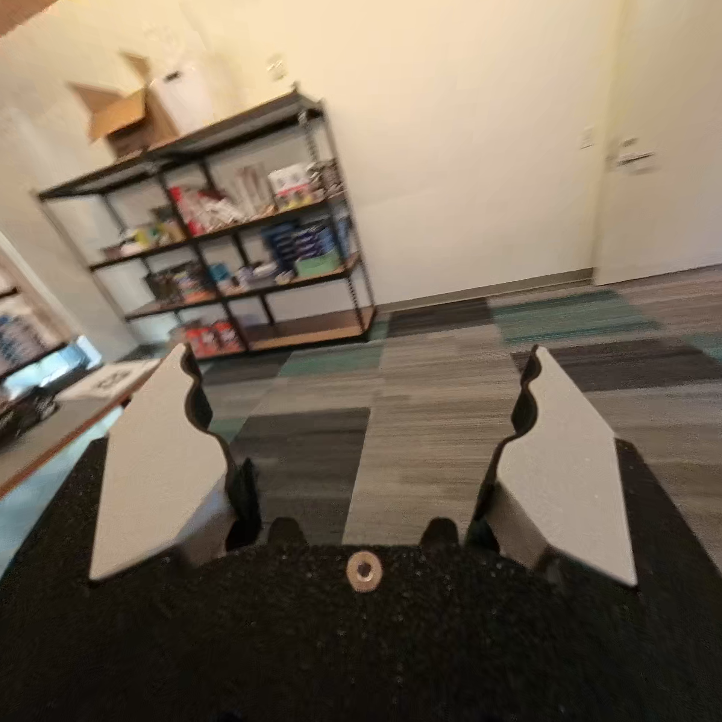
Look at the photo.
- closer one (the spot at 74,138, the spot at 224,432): spot at 224,432
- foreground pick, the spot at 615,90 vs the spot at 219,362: spot at 615,90
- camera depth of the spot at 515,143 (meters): 2.27
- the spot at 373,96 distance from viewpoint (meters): 2.26
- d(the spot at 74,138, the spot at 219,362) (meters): 2.39
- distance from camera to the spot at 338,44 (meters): 2.14
